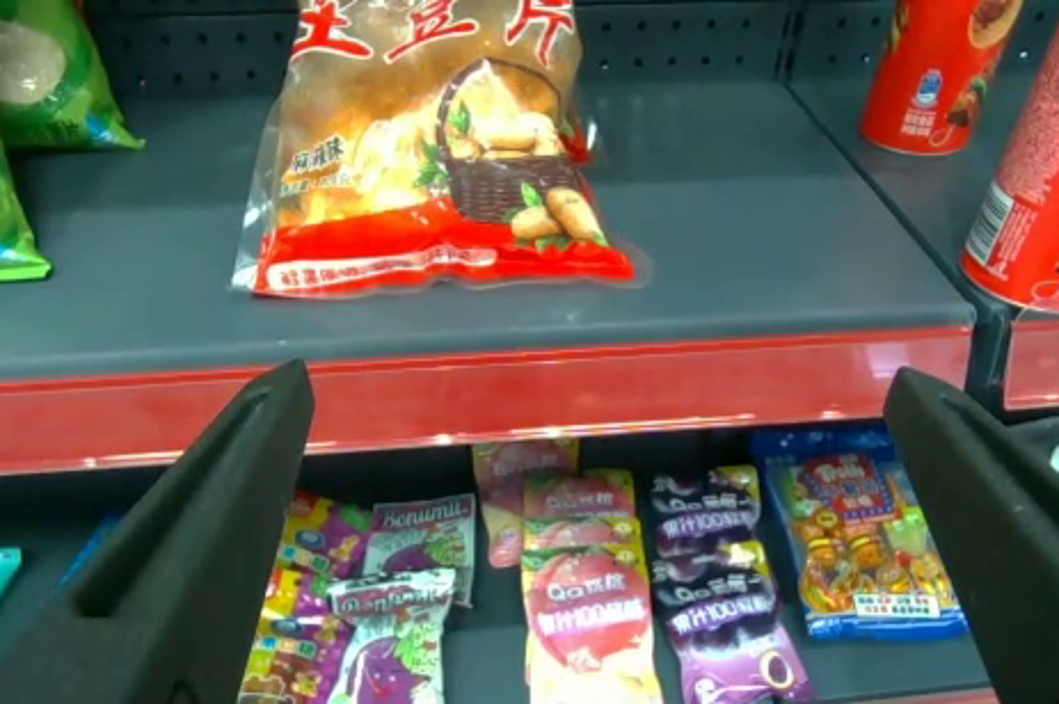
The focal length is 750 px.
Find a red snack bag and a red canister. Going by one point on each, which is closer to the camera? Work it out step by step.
Red snack bag: at (419, 186), depth: about 33.5 cm
Red canister: at (932, 46), depth: about 41.8 cm
Compare the depths: 33.5 < 41.8
Answer: red snack bag
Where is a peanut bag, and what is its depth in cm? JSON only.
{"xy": [33, 49], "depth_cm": 42.0}
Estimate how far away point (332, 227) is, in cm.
34.1
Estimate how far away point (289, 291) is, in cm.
34.4
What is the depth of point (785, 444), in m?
0.776
